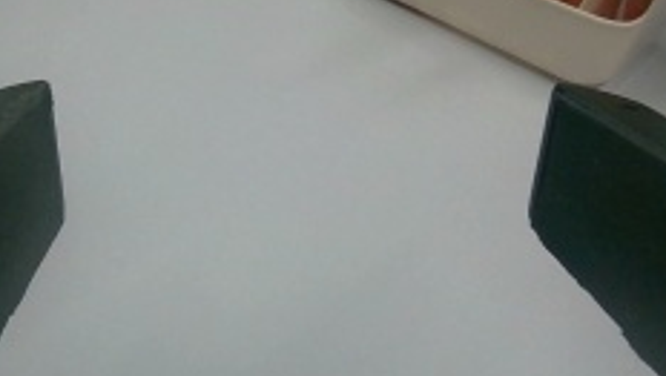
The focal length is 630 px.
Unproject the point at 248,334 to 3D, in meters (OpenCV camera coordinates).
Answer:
(-0.032, 0.055, 0.236)

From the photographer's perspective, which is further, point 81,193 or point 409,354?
point 81,193

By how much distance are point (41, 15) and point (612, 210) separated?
385 mm

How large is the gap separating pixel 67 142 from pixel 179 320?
0.395 ft

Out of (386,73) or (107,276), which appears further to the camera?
(386,73)

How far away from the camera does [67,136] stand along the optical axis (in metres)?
0.298

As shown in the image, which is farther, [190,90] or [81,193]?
[190,90]

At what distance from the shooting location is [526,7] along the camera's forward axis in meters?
0.392

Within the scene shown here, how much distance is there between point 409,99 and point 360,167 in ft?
0.247

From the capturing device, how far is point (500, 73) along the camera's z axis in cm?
41.2

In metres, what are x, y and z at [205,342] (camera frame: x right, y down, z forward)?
(-0.047, 0.057, 0.229)

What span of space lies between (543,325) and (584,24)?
198 mm

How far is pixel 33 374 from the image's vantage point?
207 millimetres

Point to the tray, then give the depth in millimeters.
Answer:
(515, 15), 402 millimeters

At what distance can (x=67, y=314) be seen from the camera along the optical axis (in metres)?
0.227

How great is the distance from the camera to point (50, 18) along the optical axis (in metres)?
0.377

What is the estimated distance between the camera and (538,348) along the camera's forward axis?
0.843 ft

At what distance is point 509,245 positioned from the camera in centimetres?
29.6
